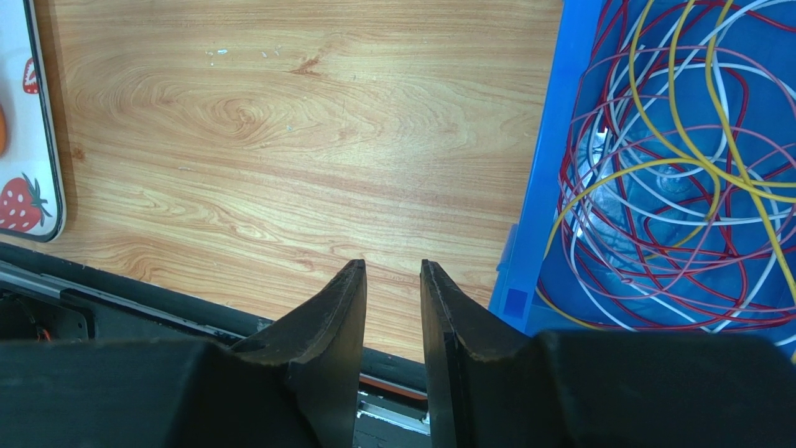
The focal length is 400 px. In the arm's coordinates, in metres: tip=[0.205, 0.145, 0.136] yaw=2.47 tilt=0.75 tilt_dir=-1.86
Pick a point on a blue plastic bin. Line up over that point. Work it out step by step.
Blue plastic bin: at (518, 307)
Spot straight below the gripper: (456, 213)
Error right in the picture ≈ 0.045 m
Error up in the picture ≈ -0.015 m
Picture right, in the arm's axes = (cos(yaw), sin(yaw)) = (cos(2.47), sin(2.47)) = (-0.783, 0.622)
Picture up, in the arm's axes = (-sin(yaw), cos(yaw)) = (-0.622, -0.783)
Move = error right · picture right + error up · picture up = 0.045 · (-0.783, 0.622) + (-0.015) · (-0.622, -0.783) = (-0.026, 0.040) m
New position = tip + move = (0.205, 0.145) + (-0.026, 0.040) = (0.179, 0.185) m
Length of the move = √((-0.026)² + 0.040²) = 0.048 m
Lined up before the move (within 0.02 m)? 0.048 ≥ 0.02, so no
